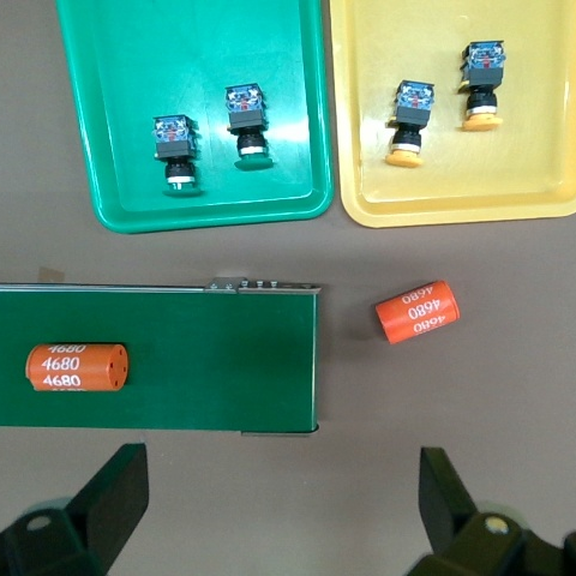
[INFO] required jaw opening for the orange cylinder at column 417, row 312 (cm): 4.6
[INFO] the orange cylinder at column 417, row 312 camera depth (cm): 49.0
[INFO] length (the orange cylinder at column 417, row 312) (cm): 8.3
